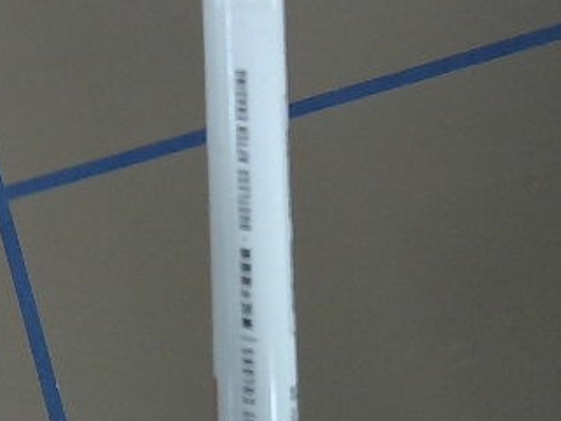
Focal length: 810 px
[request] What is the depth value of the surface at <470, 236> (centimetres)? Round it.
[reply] I'd estimate 53 centimetres.
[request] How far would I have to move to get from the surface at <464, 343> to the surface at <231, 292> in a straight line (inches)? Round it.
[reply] It's about 16 inches.
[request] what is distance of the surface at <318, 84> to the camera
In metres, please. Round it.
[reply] Depth: 0.52 metres.
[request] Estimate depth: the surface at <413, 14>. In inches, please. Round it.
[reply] 21 inches.
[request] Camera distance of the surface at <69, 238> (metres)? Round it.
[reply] About 0.51 metres.
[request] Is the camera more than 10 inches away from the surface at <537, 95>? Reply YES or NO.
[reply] YES
